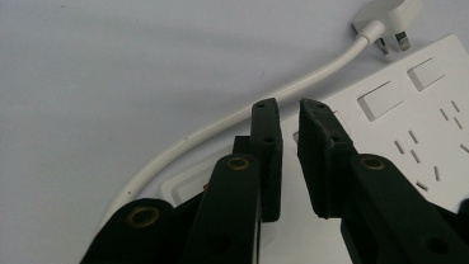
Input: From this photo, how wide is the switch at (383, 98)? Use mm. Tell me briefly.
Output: Probably around 14 millimetres.
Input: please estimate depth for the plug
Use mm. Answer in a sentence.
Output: It's 163 millimetres away.
